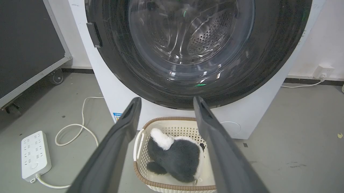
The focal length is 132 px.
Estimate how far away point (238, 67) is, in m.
0.34
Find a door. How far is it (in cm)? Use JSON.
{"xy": [268, 53], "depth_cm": 30.2}
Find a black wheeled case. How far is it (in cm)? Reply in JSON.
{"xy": [26, 45], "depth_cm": 74.3}
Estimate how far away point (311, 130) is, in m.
0.63
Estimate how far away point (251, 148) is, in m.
0.57
